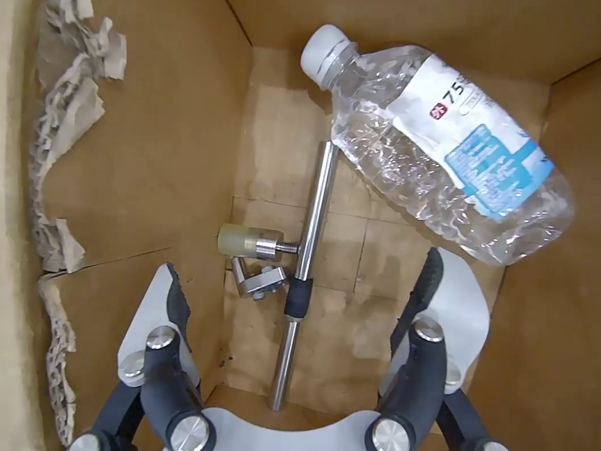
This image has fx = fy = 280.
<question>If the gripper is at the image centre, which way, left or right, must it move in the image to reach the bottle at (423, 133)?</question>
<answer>right</answer>
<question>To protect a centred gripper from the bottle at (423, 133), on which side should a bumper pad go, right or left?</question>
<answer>right</answer>
